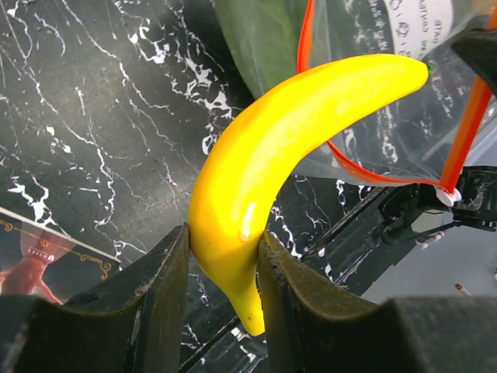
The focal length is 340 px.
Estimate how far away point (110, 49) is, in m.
0.33
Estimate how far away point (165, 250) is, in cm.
10.9
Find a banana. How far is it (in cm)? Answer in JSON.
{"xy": [305, 110], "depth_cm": 13.8}
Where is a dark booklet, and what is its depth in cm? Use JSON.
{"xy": [4, 256], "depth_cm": 30.1}
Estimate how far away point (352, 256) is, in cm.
51.8
